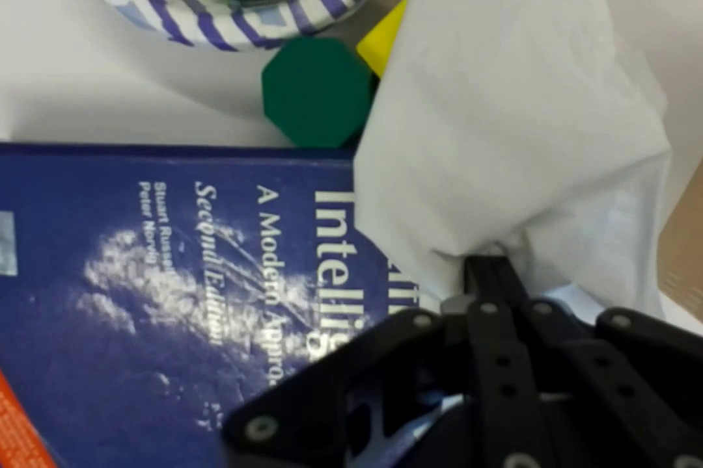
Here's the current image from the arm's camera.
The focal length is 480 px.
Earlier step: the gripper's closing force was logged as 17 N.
[request] what depth is the green block at [318, 91] at
Measure in cm.
[reply] 16.3 centimeters
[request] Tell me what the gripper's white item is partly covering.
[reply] The white item is partly covering the blue book.
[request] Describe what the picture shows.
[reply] A black gripper holds a crumpled white tissue or cloth over a blue textbook on a white surface, with a green octagonal object, a yellow object and part of a blue-and-white striped item nearby.
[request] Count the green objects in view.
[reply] There is one green object in view.
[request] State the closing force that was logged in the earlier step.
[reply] The logged closing force was 17 N.
[request] I'd like to know the width of the green block at [318, 91]. Measure in cm.
[reply] 3.8 centimeters
